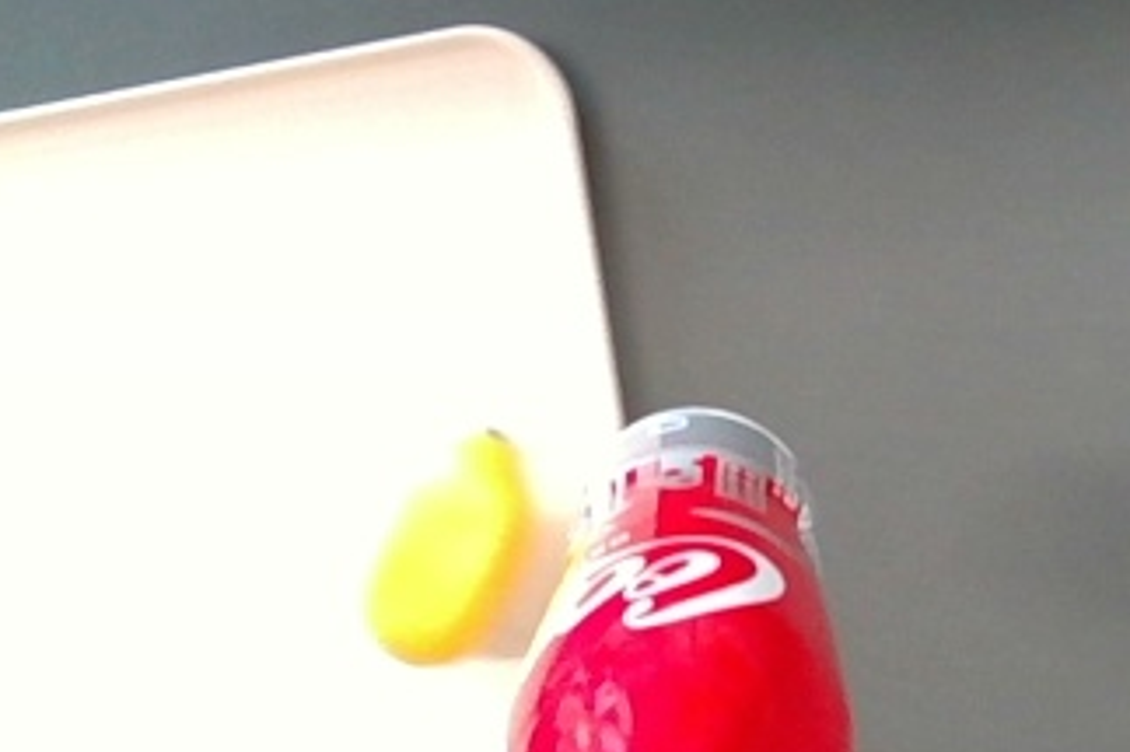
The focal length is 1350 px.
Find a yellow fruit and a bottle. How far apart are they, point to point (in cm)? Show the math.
Yellow fruit: pixel (446, 568), depth ≈ 45.5 cm
Bottle: pixel (680, 722), depth ≈ 15.5 cm
Offset in the image plane ≈ 9.0 cm
Depth offset = 45.5 - 15.5 = 30.0 cm
Total distance = √(offset in the image plane² + depth offset²) = √(9.0² + 30.0²) = 31.3 cm
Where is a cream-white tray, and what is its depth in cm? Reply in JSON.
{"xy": [40, 410], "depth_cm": 49.4}
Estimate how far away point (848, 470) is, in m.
0.468
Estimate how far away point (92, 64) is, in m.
0.482
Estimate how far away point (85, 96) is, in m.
0.483
